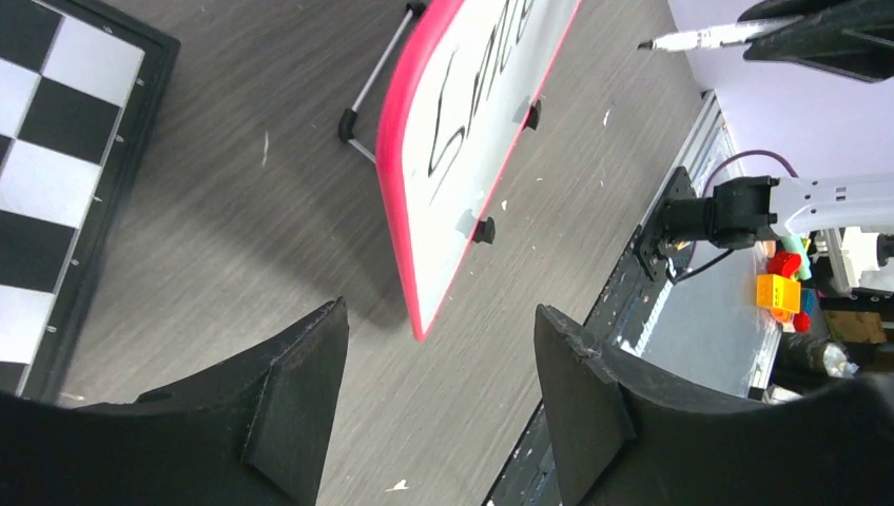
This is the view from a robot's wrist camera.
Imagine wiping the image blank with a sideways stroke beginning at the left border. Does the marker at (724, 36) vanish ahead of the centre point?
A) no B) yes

A)

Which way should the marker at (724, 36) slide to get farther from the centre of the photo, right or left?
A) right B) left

A)

